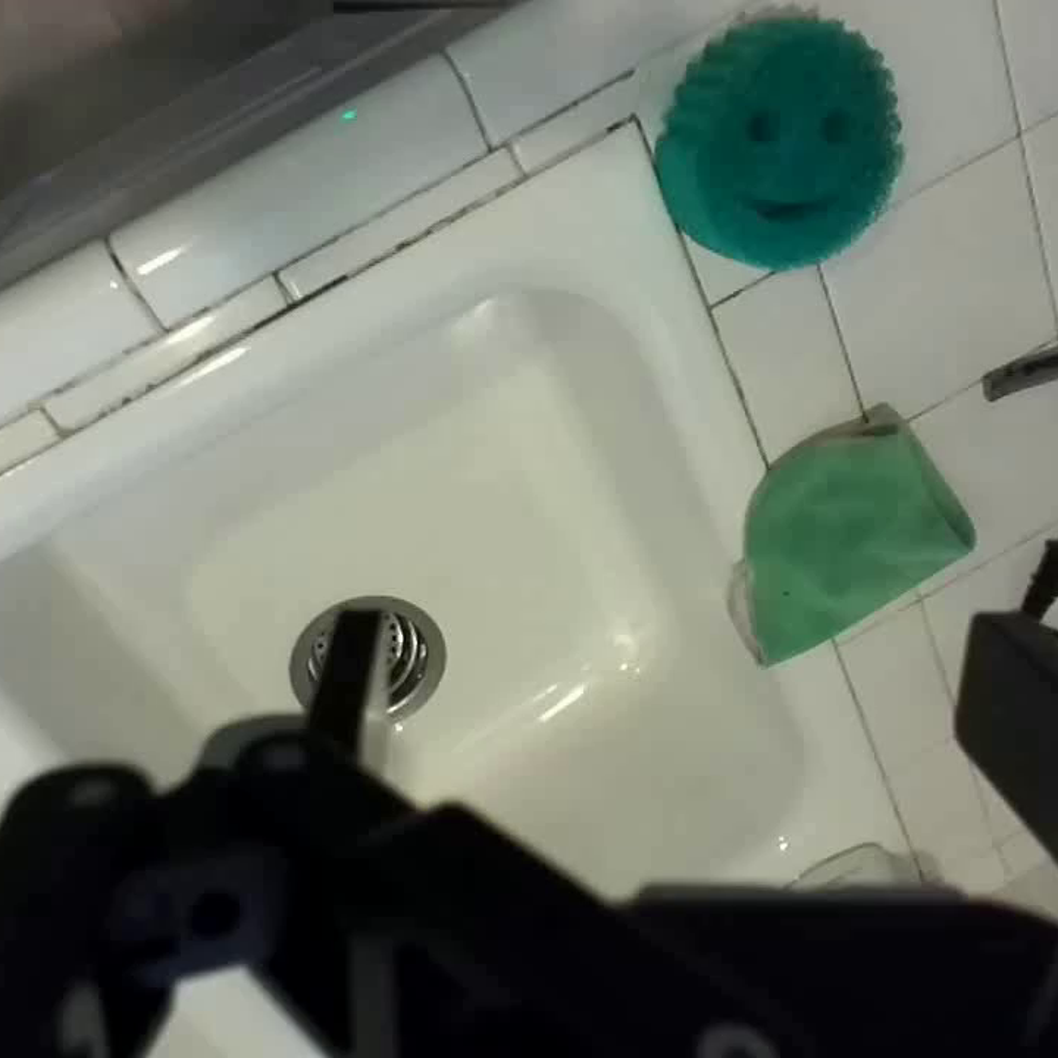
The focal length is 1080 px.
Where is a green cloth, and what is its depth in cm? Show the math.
Pixel: (857, 531)
Edges: (747, 584), (934, 468)
Apparent span = √((934 − 747)² + (584 − 468)²) = 220 px
Physical span ≈ 11.4 cm
Distance from the camera = focal length × physical span / apparent span = 1080 × 11.4 / 220 = 56.0 cm
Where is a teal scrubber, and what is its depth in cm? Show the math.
Pixel: (778, 149)
Edges: (675, 95), (893, 184)
Apparent span = √((893 − 675)² + (184 − 95)²) = 235 px
Physical span ≈ 9.9 cm
Distance from the camera = focal length × physical span / apparent span = 1080 × 9.9 / 235 = 45.5 cm
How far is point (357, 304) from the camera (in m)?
0.452
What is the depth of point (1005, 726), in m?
0.148
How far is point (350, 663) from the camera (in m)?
0.138
